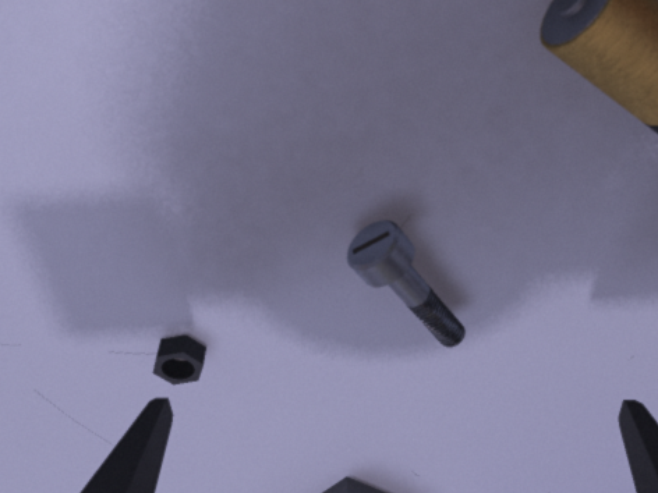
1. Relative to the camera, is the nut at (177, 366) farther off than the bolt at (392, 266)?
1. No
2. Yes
2.
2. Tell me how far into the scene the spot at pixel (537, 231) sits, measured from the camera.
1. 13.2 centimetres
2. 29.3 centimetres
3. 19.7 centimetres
1.
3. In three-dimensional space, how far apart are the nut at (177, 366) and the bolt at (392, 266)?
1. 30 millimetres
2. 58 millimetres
2.
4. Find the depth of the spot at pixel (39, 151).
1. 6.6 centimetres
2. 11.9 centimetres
2.
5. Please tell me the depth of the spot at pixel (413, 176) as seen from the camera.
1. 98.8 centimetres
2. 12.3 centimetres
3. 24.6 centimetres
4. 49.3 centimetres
2.
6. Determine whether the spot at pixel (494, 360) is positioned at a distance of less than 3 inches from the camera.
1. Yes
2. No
2.
